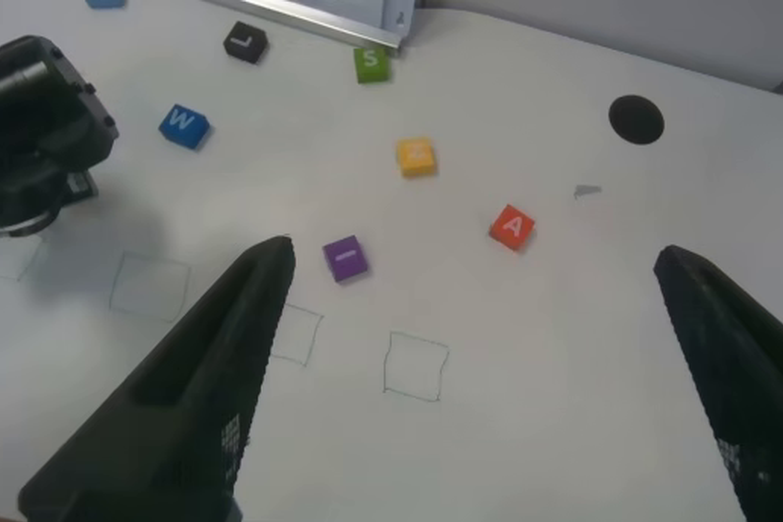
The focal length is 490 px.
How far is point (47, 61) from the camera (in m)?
0.23
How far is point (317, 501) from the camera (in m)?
0.37
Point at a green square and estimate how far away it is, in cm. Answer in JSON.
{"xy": [371, 58], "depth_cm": 47.0}
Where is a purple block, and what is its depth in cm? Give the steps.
Position in the image: (343, 251)
Endpoints: (338, 241), (352, 275)
Size in pixels = √((352 − 338)² + (275 − 241)²) = 37 px
True size ≈ 3.1 cm
Distance = focal length × true size ÷ size in pixels = 490 × 3.1 ÷ 37 = 41.1 cm
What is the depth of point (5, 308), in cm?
38.8
